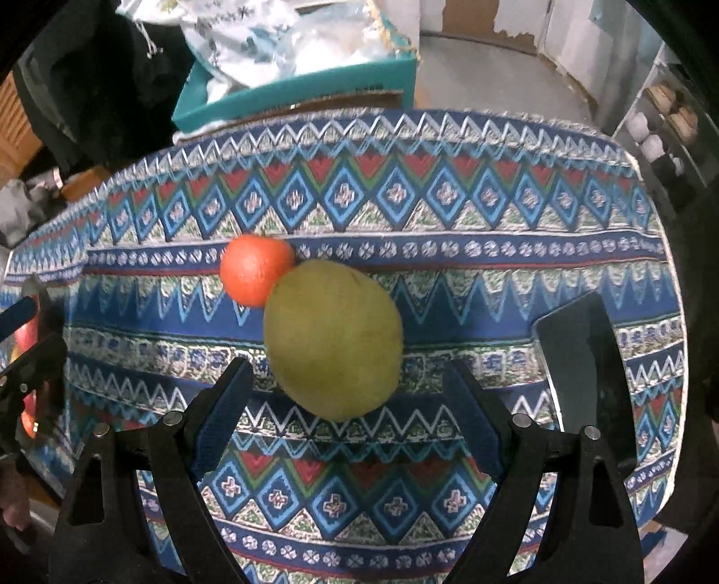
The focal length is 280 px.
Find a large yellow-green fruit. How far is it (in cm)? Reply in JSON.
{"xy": [331, 341], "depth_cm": 10.9}
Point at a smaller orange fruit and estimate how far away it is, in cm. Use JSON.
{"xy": [256, 269], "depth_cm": 14.4}
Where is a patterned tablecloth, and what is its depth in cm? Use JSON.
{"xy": [450, 212], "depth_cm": 18.2}
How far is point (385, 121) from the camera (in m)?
0.181
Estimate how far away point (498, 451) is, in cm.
6.3
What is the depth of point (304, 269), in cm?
12.7
